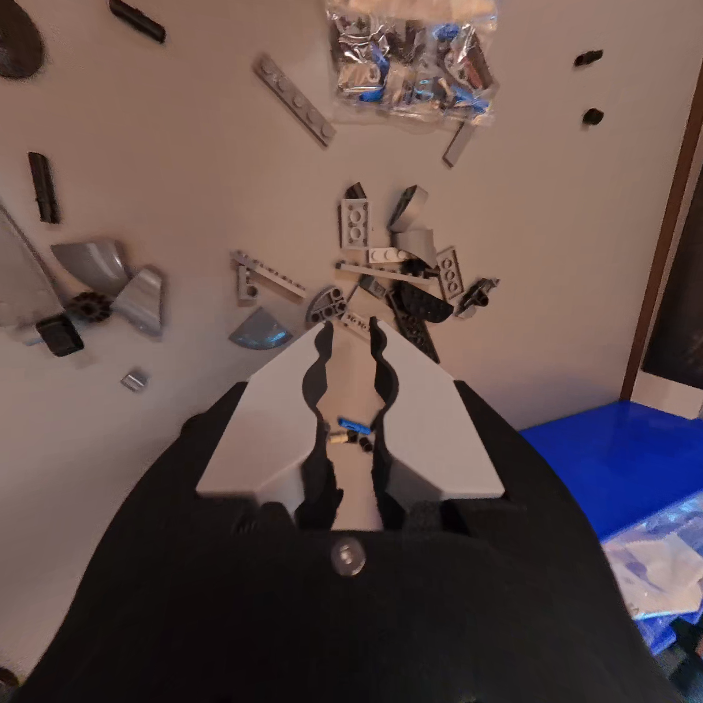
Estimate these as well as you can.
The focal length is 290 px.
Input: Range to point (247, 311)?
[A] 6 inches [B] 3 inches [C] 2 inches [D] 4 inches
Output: [A]
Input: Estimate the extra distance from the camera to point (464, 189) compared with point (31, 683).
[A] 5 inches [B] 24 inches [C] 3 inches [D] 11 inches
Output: [A]
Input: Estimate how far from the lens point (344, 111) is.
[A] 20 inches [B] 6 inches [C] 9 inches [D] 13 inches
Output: [B]
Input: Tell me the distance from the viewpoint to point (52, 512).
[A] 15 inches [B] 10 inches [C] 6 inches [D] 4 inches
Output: [C]
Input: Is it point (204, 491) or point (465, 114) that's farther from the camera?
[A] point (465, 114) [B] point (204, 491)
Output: [A]
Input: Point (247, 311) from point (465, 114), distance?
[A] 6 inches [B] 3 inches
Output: [A]
